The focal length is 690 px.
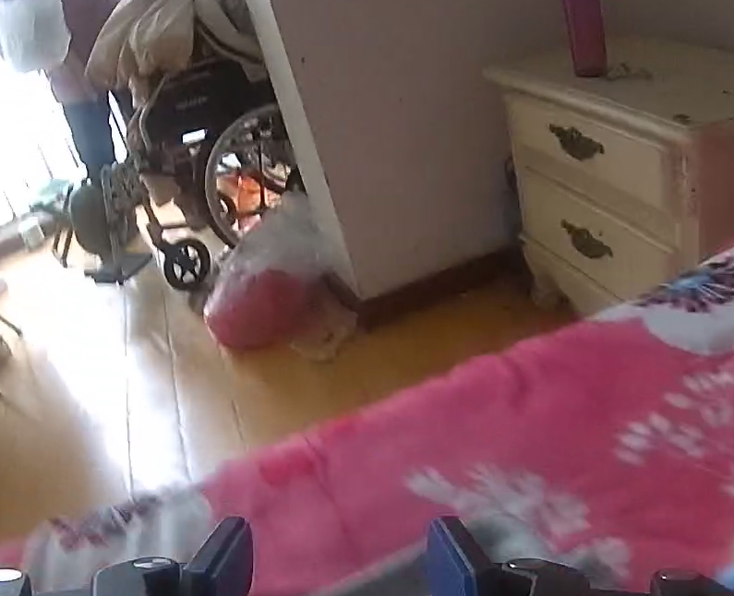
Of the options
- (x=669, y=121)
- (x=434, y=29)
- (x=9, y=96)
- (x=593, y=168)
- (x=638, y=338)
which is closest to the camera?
(x=638, y=338)

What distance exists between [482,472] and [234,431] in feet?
3.369

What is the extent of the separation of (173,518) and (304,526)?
11.9 centimetres

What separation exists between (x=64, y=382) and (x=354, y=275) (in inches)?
36.27

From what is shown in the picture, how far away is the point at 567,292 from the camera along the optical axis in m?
1.304

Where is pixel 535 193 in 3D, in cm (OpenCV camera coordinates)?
(31.8, -20.1, 126.6)

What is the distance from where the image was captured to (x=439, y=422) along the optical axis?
568 millimetres

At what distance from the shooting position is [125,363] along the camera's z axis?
71.47 inches

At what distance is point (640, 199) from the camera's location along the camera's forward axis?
0.954 metres

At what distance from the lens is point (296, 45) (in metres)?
1.301

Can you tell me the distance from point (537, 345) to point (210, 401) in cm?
109.1

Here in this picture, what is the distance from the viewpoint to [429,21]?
1.324m

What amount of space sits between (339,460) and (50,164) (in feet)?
8.590

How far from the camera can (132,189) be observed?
191.9 cm

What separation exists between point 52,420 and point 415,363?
0.970 metres

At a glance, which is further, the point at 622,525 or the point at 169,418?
the point at 169,418

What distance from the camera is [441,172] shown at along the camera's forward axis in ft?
4.859

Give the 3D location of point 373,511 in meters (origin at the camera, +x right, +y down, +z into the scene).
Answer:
(0.005, 0.160, 0.499)

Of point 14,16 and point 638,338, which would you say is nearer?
point 638,338

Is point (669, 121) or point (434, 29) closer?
point (669, 121)

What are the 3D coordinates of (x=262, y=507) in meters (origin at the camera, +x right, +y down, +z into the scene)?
(-0.083, 0.167, 0.527)

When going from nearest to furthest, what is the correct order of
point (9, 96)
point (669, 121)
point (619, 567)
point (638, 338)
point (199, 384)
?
point (619, 567) → point (638, 338) → point (669, 121) → point (199, 384) → point (9, 96)

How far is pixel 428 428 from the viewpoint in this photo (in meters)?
0.564
